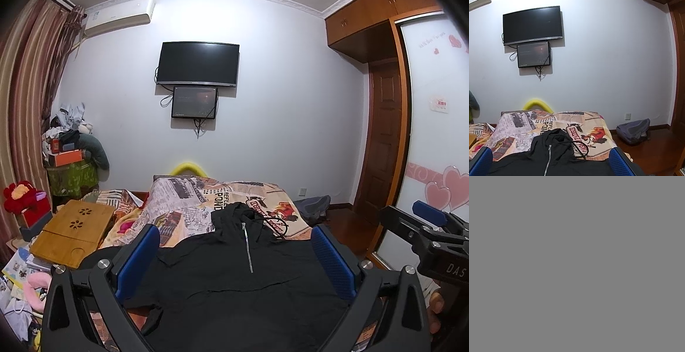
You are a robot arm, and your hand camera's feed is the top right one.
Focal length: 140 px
- How much further from the lens than the surface at (546, 127) is the surface at (606, 3), in meters?
= 0.77
- Where along the depth axis is the surface at (602, 65), counting from the camera, in meters?
= 1.72
- Less than 3.3m between the lens and the surface at (479, 21)? Reply YES or NO.
= YES
- What's the distance to the surface at (643, 137) from the camera position, in meters?
= 1.57
- Distance of the surface at (573, 23) from the lens, in meters?
= 1.61
- Given 1.2m, is the surface at (564, 51) nearer the camera than that? Reply YES or NO.
= NO
